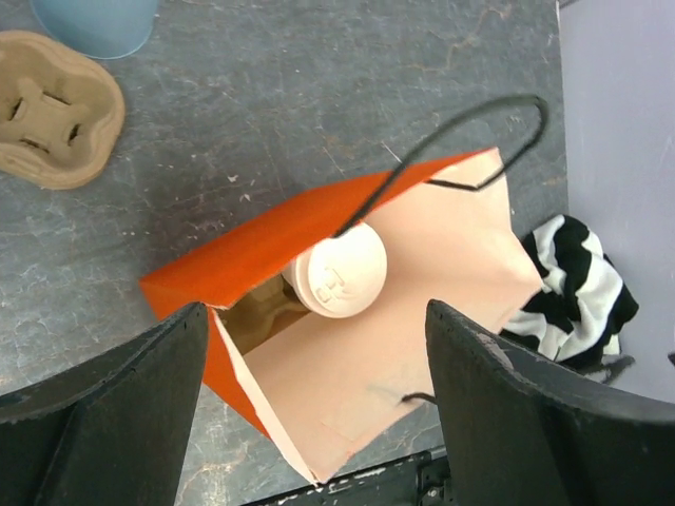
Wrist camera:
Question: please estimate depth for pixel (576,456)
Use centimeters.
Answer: ~6.3 cm.

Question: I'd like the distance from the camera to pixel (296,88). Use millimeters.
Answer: ~530 mm.

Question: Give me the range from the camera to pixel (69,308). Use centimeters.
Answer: ~40.2 cm.

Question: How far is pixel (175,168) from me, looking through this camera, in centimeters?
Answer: ~45.5 cm.

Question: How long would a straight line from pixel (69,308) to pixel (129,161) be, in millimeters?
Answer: ~148 mm.

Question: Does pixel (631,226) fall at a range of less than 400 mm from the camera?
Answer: No.

